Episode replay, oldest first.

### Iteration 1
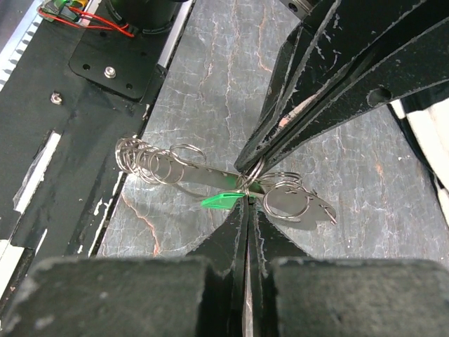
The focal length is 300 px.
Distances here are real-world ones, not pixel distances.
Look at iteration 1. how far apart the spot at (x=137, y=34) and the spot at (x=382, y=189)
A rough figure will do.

~384 mm

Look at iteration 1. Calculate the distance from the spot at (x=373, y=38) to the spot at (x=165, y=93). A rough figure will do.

~261 mm


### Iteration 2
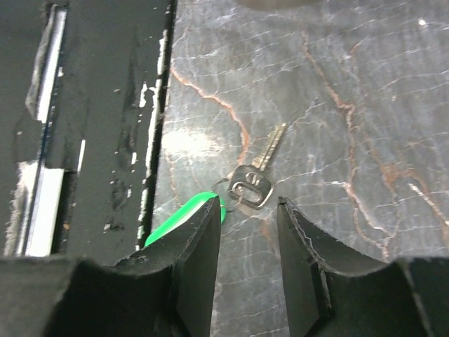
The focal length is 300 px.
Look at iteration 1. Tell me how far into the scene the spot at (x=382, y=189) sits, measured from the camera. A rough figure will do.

~434 mm

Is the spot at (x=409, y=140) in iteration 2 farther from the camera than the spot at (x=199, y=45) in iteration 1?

nope


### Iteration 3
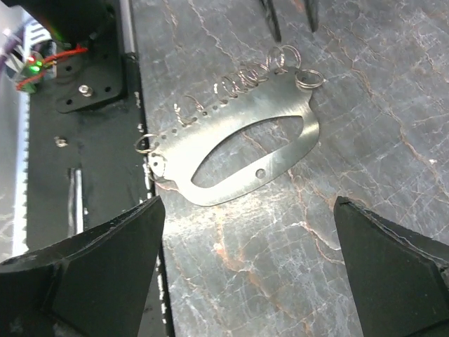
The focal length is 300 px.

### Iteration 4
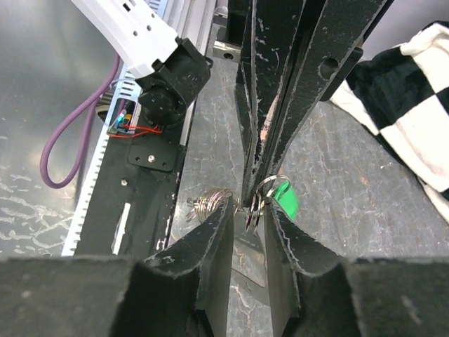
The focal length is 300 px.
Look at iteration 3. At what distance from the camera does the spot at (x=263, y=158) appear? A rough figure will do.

~241 mm

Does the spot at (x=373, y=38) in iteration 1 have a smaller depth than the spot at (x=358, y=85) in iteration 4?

yep

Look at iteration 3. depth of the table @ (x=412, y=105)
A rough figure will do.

~223 mm

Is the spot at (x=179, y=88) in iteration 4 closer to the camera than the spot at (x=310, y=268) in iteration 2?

nope

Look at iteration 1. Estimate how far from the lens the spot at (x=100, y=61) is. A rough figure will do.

~301 mm

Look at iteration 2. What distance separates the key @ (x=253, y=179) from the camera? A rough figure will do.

~173 mm

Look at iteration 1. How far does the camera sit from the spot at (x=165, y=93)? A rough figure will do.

~331 mm

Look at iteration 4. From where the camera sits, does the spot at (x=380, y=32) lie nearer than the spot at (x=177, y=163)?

nope

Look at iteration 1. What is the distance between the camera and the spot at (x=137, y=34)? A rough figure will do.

~320 mm

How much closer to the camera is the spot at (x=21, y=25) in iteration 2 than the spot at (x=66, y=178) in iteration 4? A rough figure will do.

231 mm

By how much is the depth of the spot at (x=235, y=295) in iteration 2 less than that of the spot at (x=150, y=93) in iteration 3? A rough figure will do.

129 mm

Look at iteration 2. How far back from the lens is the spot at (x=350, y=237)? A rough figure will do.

~165 mm

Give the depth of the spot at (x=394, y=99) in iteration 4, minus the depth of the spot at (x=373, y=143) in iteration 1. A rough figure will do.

101 mm

